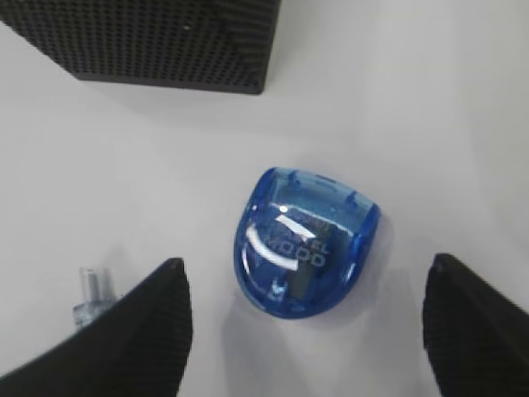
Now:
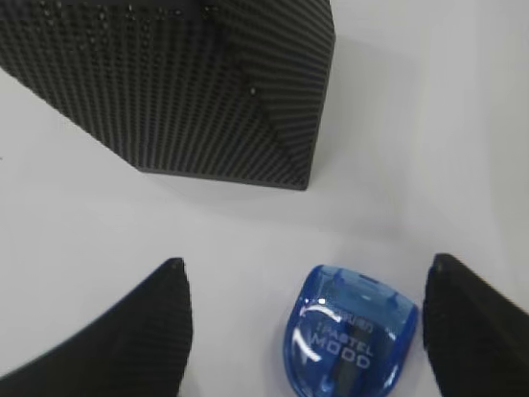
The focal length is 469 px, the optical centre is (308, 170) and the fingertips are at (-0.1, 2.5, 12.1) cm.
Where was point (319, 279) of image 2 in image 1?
[273, 182]
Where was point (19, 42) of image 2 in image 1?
out of view
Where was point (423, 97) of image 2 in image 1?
out of view
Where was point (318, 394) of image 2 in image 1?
[270, 296]
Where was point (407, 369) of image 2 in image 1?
[367, 266]
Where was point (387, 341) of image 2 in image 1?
[344, 239]
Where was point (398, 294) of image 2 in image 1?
[356, 193]
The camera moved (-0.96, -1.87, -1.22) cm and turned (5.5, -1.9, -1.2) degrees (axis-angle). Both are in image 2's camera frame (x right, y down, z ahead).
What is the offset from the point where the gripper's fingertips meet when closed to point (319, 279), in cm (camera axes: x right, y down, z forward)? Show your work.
In image 1: (273, 182)
Lens distortion: small
With the camera's turn undone = (273, 182) rotated by (-5.5, 1.9, 1.2) degrees = (288, 227)
Parallax in y = 227 - 279 = -52 px
Pixels from centre = 227 - 170 = 57 px
Depth = (focal length * move down - pixels from centre * move ahead) / parallax = (469 * (-1.87) - 57 * (-1.22)) / (-52) = (-877.03 - (-69.54)) / (-52) = -807.49 / (-52) = 15.5 cm
Right of the camera = (x - centre x) * depth / focal length = (319 - 308) * 15.5 / 469 = 0.4 cm
Down from the camera = (y - centre y) * depth / focal length = (279 - 170) * 15.5 / 469 = 3.6 cm
Offset = (right, down, depth) - fingertips = (0.4, 3.6, 15.5) - (-0.1, 2.5, 12.1) = (0.5, 1.1, 3.4) cm
Is that point where the fingertips would close? no
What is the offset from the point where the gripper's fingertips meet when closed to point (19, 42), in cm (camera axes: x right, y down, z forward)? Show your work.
In image 1: out of view, so can't triangulate
Estimated depth ~ 10.8 cm
Right of the camera = (x - centre x) * depth / focal length = (19 - 308) * 10.8 / 469 = -6.7 cm
Down from the camera = (y - centre y) * depth / focal length = (42 - 170) * 10.8 / 469 = -2.9 cm
Offset = (right, down, depth) - fingertips = (-6.7, -2.9, 10.8) - (-0.1, 2.5, 12.1) = (-6.6, -5.4, -1.3) cm
Is that point where the fingertips would close? no
